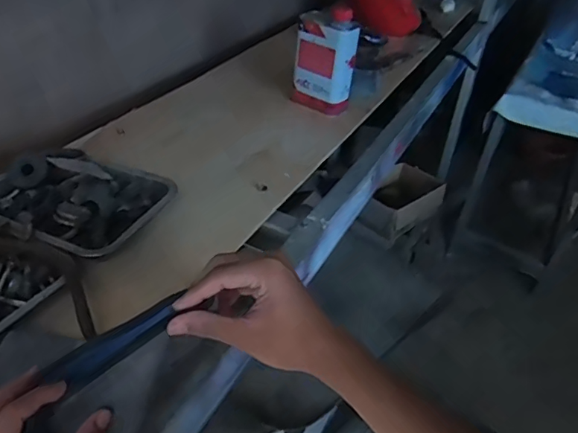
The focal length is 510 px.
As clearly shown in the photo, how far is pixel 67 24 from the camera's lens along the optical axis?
2.928ft

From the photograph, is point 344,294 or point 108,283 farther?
point 344,294

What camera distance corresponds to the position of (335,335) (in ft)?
1.331

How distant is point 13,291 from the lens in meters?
0.566

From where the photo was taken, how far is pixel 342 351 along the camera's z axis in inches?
15.87

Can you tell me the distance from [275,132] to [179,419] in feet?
1.807

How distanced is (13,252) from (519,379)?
2.136 m

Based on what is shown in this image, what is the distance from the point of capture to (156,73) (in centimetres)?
114.2

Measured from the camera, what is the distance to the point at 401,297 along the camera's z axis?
1.454 meters

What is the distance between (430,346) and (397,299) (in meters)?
0.268

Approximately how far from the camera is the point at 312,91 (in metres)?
1.000

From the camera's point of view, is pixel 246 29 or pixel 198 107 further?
pixel 246 29

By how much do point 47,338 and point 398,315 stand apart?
108.7cm

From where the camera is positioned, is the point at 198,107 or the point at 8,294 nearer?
the point at 8,294

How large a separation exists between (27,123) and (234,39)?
2.164ft

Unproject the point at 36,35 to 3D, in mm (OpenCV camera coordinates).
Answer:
(-429, -309, 840)

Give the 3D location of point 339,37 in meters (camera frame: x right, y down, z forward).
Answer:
(0.091, -0.325, 0.923)

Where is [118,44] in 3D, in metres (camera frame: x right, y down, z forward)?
(-0.350, -0.355, 1.024)

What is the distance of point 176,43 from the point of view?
3.888 feet

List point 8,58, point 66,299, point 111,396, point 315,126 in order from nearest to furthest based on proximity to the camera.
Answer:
point 111,396
point 66,299
point 8,58
point 315,126

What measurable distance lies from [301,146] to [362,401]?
0.572m

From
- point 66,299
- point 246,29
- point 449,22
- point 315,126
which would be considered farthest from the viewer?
point 449,22

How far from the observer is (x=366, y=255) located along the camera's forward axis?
1.444 meters
